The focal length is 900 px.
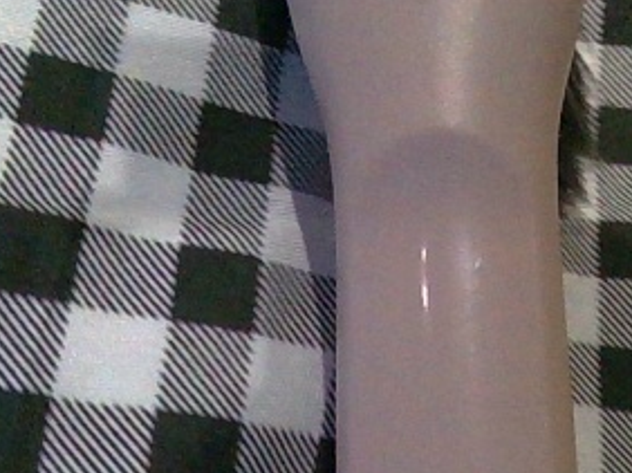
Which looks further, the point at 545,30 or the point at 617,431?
the point at 617,431

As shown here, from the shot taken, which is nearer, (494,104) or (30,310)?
(494,104)

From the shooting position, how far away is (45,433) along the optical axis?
4.23 inches

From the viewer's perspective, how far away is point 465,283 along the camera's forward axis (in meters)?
0.08

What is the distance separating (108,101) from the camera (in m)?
0.12

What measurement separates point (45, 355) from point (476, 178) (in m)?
0.06

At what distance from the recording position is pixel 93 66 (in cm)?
12.6

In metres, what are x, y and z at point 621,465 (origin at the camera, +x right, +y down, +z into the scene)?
(0.046, 0.034, 0.128)

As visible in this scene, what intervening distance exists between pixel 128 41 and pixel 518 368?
7.6 centimetres

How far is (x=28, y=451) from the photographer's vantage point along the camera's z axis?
10.6 cm

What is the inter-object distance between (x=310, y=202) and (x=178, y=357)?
0.03 meters

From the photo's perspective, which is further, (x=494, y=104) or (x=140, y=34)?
(x=140, y=34)

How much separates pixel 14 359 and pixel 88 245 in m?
0.02

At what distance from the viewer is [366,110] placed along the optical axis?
94 mm

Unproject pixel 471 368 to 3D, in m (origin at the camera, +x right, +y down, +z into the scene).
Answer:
(0.014, 0.012, 0.081)

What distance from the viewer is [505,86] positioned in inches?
3.65

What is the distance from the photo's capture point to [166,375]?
115 millimetres

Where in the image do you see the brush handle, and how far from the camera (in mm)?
[456, 388], 80 mm
